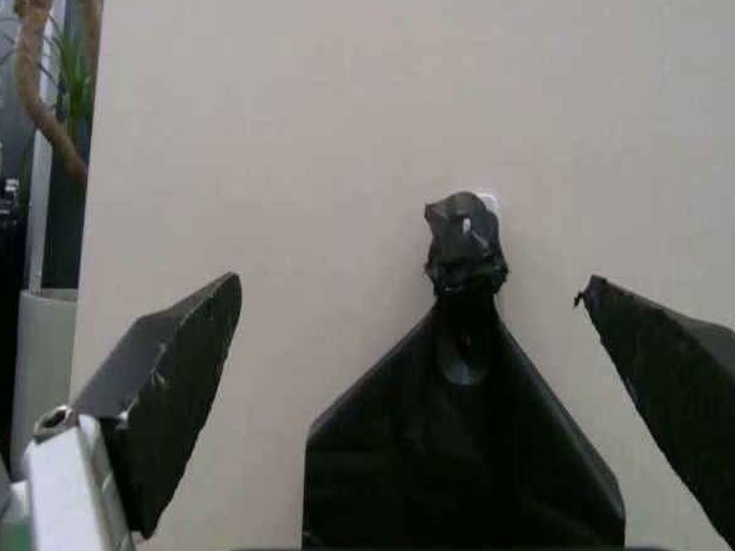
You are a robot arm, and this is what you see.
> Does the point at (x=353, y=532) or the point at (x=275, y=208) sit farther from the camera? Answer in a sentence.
The point at (x=275, y=208) is more distant.
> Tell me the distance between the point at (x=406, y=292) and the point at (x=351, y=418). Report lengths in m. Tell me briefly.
Around 0.116 m.
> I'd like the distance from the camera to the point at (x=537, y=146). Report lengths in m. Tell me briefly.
Depth: 0.402 m.
